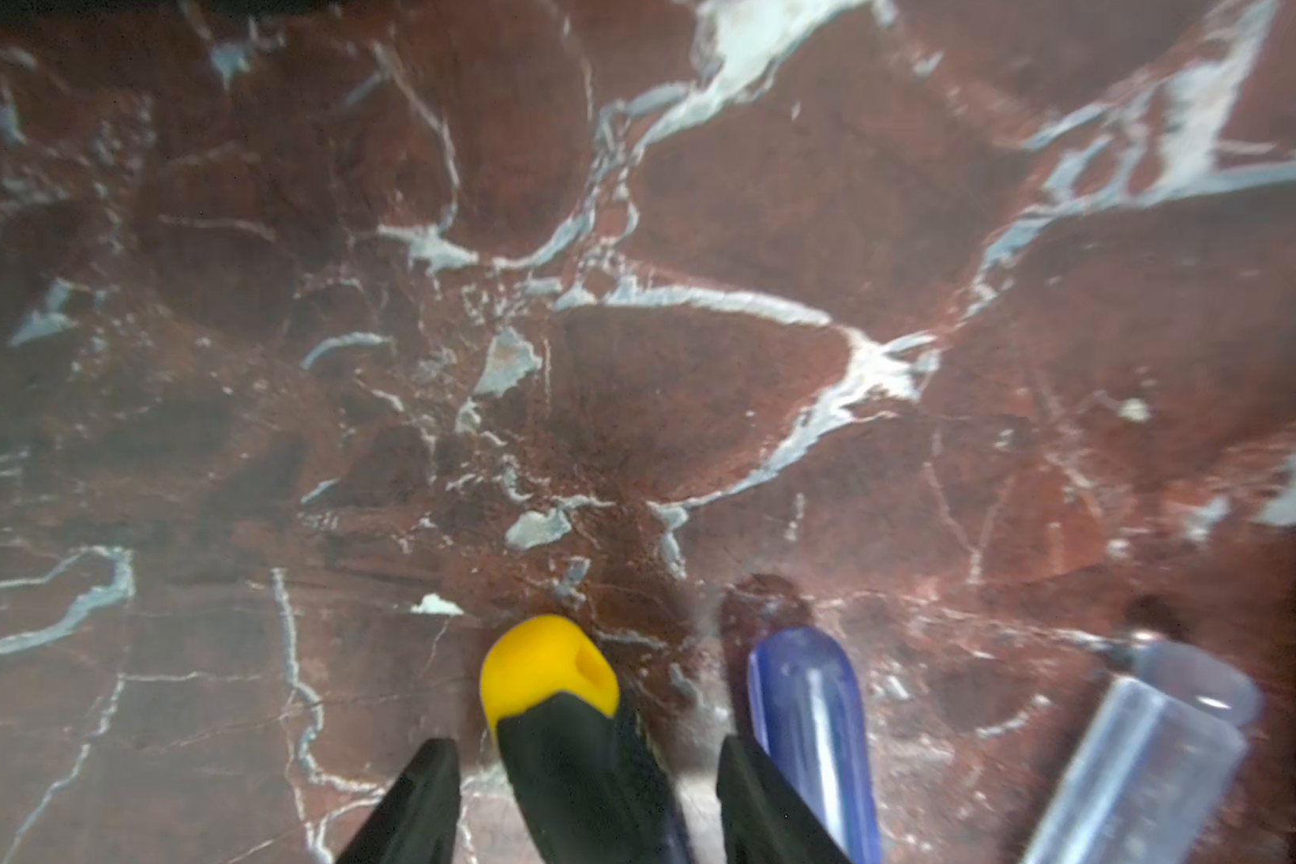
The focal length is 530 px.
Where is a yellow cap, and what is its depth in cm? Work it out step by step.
Pixel: (543, 659)
Edge pixels: (480, 677), (607, 662)
Size in pixels = sqrt((607 - 480)**2 + (677 - 662)**2) = 128 px
True size ~ 2.2 cm
Distance from the camera = focal length * true size / size in pixels = 530 * 2.2 / 128 = 9.1 cm
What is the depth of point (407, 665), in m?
0.111
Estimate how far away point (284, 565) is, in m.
0.109
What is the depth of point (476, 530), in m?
0.108
